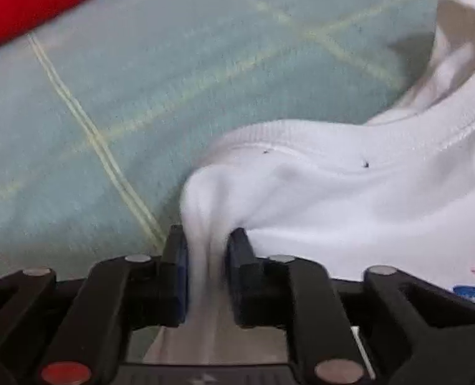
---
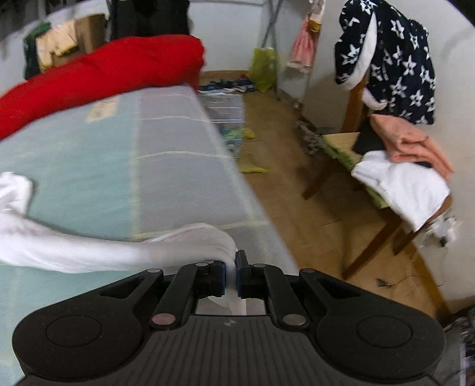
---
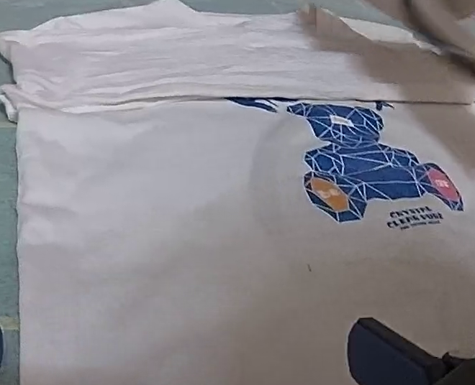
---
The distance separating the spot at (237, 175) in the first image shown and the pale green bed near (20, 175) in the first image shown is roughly 16 cm.
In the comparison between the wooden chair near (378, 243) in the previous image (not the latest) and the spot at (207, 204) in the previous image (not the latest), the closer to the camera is the spot at (207, 204) in the previous image (not the latest).
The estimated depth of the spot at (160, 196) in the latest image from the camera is 27 cm.
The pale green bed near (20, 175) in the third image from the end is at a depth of 25 cm.
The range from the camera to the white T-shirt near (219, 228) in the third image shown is 26 cm.
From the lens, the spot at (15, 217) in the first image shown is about 23 cm away.
